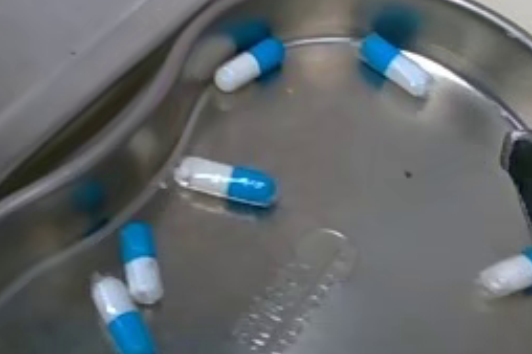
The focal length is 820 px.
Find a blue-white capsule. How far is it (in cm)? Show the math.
Position in the image: (380, 53)
Endpoints: (362, 43), (428, 87)
Size in the image = sqrt((428 - 362)**2 + (87 - 43)**2) = 79 px
Actual size ~ 2.1 cm
Depth = focal length * actual size / size in the image = 820 * 2.1 / 79 = 21.8 cm
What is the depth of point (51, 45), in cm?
23.1
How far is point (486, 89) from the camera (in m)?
0.202
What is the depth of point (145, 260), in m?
0.178
